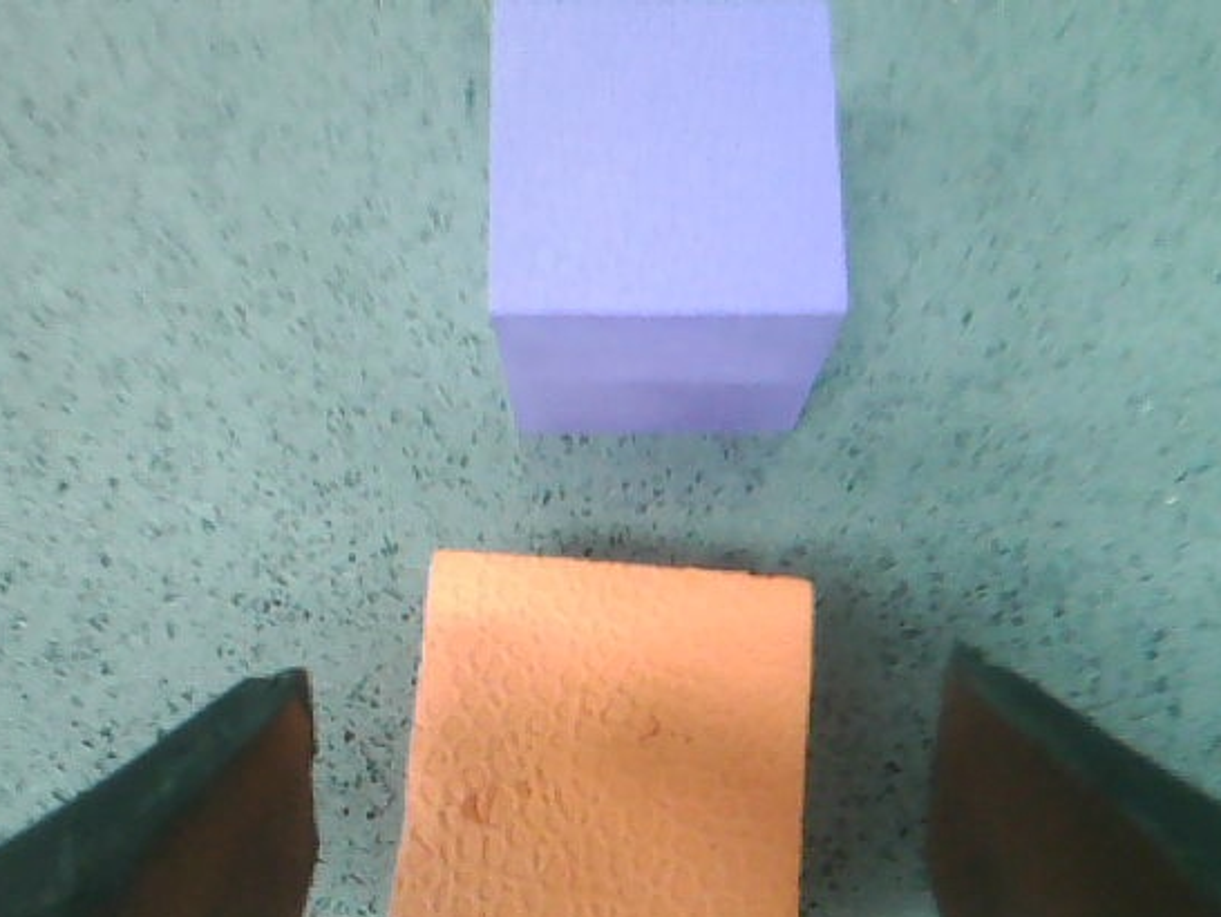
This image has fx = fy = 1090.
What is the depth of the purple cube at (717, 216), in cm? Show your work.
True span ≈ 6.0 cm
Opposite edges: (490, 216), (841, 216)
Apparent span = 841 − 490 = 351 px
Depth = focal length × true span ÷ apparent span = 1090 × 6.0 ÷ 351 = 18.6 cm
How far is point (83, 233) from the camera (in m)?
0.254
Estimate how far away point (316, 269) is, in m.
0.252
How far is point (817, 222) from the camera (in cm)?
18.7
